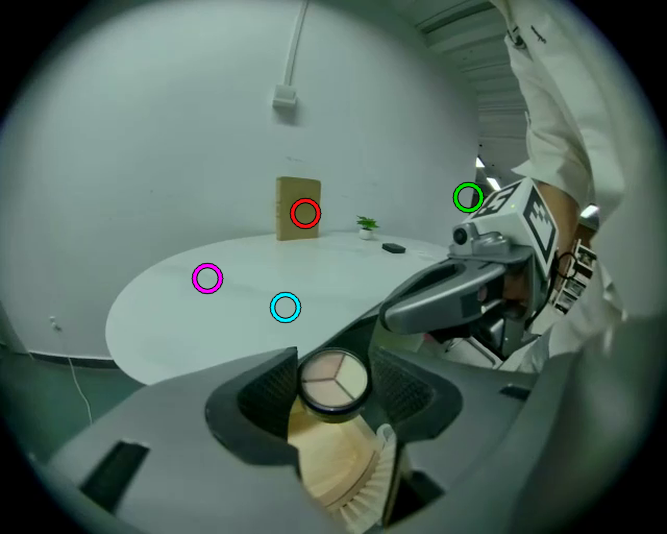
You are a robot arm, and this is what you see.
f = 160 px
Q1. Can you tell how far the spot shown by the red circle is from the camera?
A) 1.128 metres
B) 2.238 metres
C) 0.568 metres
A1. C

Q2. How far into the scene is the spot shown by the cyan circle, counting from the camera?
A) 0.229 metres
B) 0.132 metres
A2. A

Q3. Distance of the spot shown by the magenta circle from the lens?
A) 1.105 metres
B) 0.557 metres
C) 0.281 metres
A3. C

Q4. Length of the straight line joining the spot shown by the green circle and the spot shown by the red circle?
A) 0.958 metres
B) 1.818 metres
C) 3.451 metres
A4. B

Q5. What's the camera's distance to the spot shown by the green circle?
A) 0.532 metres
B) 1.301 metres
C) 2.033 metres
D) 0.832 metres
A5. B

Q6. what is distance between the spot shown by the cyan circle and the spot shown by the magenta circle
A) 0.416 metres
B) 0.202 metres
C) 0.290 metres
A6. B

